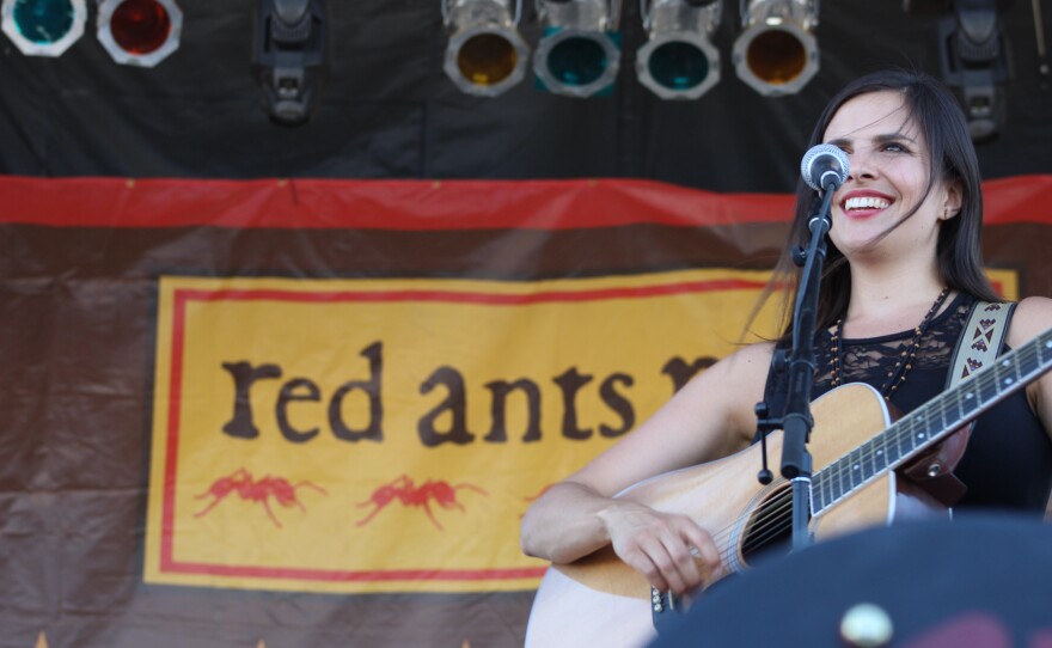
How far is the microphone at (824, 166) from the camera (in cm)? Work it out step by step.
Opposite edges: (799, 167), (849, 167)
True size parallel to the image plane: about 7.3 cm
Size in pixels = 849 - 799 = 50 px
Focal length: about 2920 px
Depth = focal length * true size / size in pixels = 2920 * 7.3 / 50 = 426.3 cm
